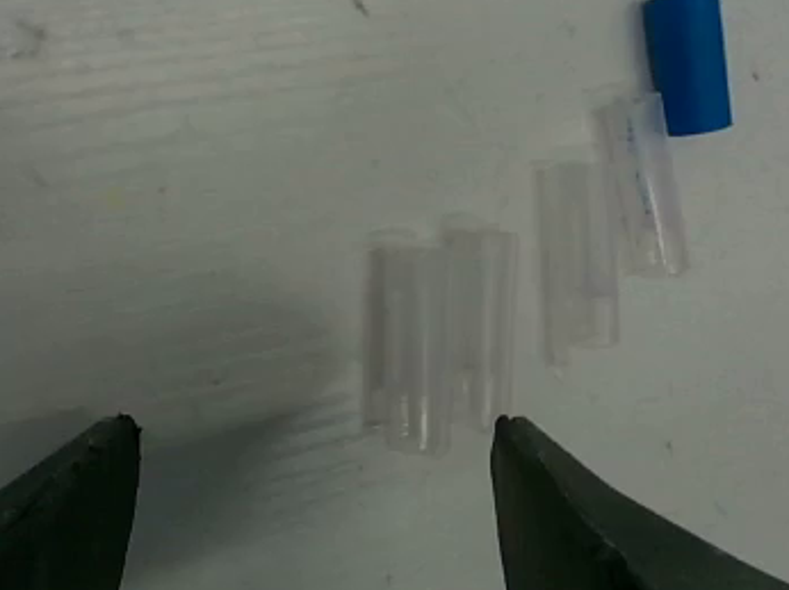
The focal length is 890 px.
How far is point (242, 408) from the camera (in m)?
0.166
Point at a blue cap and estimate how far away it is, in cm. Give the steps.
Position in the image: (685, 21)
Edges: (651, 66), (723, 58)
Size in the image = √((723 - 651)² + (66 - 58)²) = 72 px
Physical size ≈ 1.5 cm
Depth = focal length × physical size / size in the image = 890 × 1.5 / 72 = 18.5 cm
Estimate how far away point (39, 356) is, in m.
0.148
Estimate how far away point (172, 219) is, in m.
0.155
